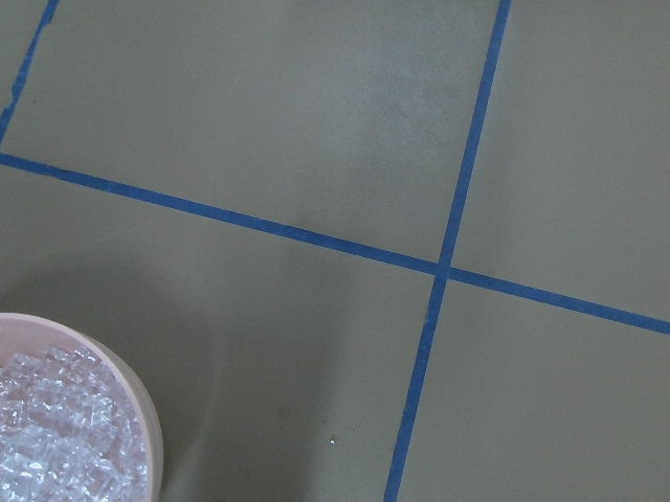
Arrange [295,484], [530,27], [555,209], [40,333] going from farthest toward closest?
[530,27], [555,209], [295,484], [40,333]

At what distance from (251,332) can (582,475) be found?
0.917 ft

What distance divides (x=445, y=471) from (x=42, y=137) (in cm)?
43.8

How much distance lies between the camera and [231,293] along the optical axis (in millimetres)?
397

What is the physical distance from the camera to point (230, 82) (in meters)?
0.430

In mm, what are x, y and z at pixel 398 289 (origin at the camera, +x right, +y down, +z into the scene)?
(51, 33, 396)

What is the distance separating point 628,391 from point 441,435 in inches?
5.99

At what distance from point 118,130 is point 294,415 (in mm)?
287

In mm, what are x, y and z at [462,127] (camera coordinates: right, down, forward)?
(109, -106, 420)

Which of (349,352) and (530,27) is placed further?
(530,27)

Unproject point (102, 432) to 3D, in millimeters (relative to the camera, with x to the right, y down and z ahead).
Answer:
(-166, 130, 342)

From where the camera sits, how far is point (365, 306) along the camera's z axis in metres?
0.394

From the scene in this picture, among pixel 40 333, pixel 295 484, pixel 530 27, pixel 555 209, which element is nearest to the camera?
pixel 40 333

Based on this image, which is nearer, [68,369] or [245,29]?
[68,369]

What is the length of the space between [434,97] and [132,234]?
28.5 cm

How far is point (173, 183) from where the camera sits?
0.414 metres

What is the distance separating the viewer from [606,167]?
16.20 inches

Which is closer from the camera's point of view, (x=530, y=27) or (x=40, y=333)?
(x=40, y=333)

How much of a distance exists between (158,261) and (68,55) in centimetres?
21.2

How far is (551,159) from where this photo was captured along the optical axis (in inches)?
16.29

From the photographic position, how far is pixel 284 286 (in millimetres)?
398

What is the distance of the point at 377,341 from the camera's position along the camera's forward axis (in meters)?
0.389

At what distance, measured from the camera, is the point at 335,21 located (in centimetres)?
43.9
